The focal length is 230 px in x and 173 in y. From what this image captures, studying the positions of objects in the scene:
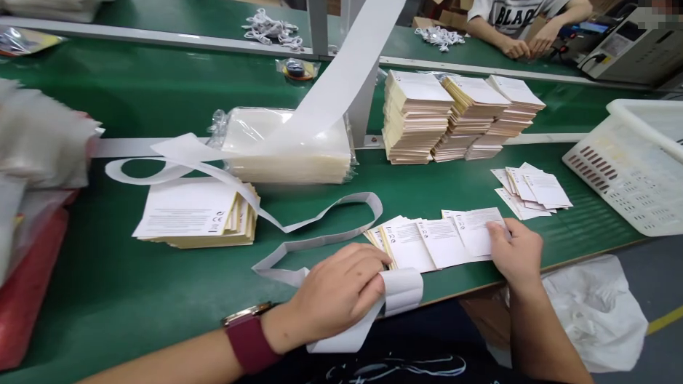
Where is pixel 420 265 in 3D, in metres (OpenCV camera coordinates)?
(0.099, 0.123, 0.269)

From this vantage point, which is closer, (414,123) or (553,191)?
(414,123)

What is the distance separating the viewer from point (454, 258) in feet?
0.915

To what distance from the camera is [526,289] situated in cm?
22.9

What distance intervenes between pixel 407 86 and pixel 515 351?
508 millimetres

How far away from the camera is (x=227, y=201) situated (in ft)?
0.945

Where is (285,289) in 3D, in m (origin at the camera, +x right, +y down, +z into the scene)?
(-0.062, 0.150, 0.275)

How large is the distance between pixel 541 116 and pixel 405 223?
1.287 metres

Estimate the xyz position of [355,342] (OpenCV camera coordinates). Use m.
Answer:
(0.013, 0.196, 0.212)

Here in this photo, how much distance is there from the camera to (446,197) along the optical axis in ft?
1.202

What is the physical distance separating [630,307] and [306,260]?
919 mm

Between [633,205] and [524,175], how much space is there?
0.213 metres

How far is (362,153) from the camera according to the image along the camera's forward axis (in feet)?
1.445

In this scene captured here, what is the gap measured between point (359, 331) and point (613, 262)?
81.4 cm

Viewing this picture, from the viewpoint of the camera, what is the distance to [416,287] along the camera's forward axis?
219 mm

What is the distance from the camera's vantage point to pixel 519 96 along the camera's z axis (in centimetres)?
31.6

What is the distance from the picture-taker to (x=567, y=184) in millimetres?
411

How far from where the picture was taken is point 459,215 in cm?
32.1

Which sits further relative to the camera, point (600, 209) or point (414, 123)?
point (600, 209)

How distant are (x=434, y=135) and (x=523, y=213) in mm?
245
